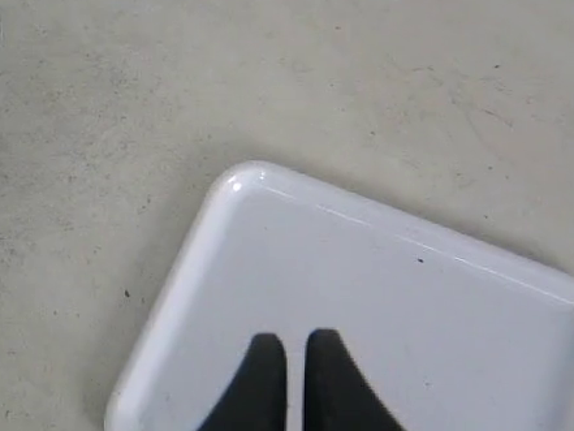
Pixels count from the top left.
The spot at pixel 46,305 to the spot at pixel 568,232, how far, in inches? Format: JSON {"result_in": 12.6}
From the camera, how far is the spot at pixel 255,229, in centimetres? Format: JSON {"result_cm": 39.8}
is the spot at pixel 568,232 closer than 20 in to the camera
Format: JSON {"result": true}
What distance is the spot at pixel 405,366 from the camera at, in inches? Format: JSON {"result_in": 14.7}
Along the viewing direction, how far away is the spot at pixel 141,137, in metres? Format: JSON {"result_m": 0.418}
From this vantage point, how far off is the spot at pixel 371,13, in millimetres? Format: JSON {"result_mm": 437}
